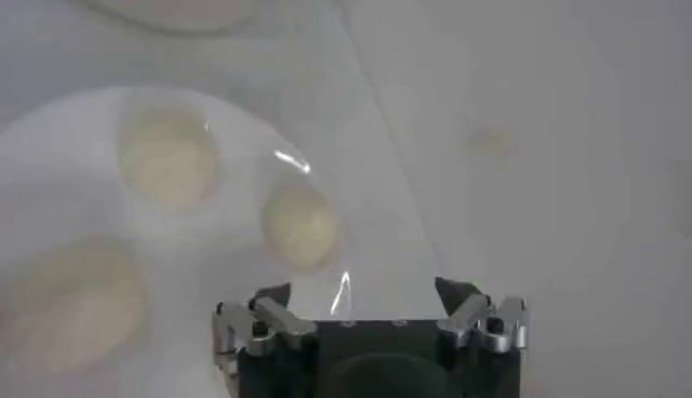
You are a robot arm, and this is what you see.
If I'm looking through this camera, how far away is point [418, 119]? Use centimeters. 54.5 cm.
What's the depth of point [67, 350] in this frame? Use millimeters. Estimated at 232 mm.
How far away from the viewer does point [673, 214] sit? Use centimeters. I'd say 38.0 cm.
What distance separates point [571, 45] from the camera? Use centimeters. It's 41.2 cm away.
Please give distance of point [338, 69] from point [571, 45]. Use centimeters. Looks like 31.7 cm.
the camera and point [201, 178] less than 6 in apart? No
